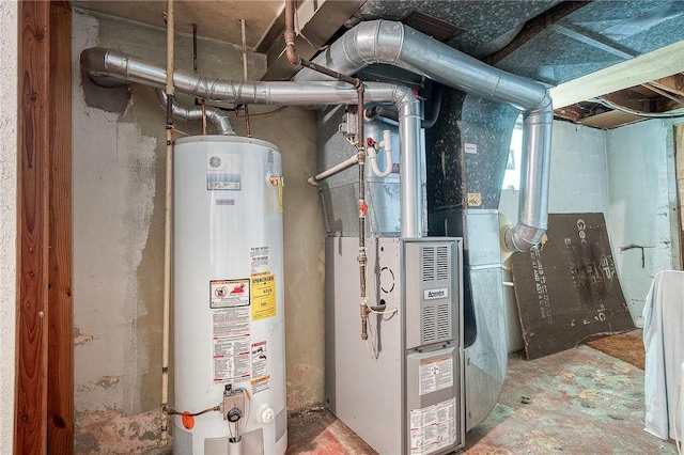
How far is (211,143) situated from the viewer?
57.2 inches

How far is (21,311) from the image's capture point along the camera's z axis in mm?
971

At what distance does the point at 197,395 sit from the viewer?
1449 mm

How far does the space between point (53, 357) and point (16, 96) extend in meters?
1.18

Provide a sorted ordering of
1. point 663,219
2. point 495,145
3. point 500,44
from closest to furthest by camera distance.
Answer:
1. point 500,44
2. point 495,145
3. point 663,219

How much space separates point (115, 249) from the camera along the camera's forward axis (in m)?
1.67

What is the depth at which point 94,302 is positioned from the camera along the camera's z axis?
1.63m

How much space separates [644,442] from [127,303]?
9.24 feet

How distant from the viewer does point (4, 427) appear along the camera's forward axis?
0.92m

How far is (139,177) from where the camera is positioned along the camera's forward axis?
1.73m

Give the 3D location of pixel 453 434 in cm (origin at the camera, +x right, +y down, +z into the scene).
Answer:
(56, 103, 165)

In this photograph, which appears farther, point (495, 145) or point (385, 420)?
point (495, 145)

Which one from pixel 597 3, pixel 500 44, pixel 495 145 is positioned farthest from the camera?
pixel 495 145

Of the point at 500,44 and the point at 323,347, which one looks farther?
the point at 323,347

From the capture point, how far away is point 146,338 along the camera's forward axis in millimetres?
1733

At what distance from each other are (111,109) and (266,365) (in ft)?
4.93

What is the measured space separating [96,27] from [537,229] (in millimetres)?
2639

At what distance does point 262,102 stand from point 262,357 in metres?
1.24

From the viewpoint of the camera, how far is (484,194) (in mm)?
1966

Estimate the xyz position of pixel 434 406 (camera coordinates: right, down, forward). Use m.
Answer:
(0.44, 0.85, 1.57)

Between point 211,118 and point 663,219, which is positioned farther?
point 663,219

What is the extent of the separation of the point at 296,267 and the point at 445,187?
41.4 inches

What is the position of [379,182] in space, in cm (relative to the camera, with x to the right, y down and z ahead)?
(20, -24, 177)
